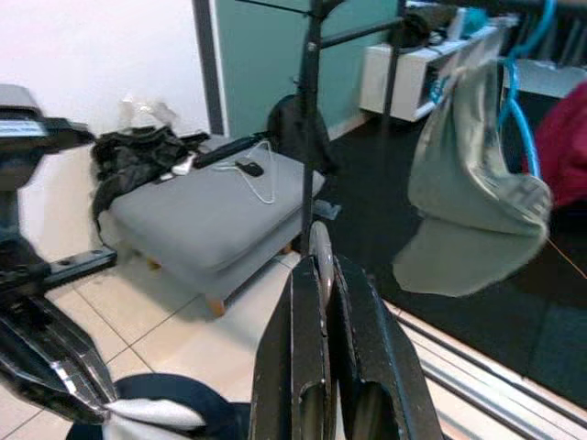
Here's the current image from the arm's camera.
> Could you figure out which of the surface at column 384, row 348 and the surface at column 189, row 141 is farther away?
surface at column 189, row 141
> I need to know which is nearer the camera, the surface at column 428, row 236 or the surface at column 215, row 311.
surface at column 428, row 236
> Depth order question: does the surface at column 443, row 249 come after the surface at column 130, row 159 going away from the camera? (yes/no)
No.
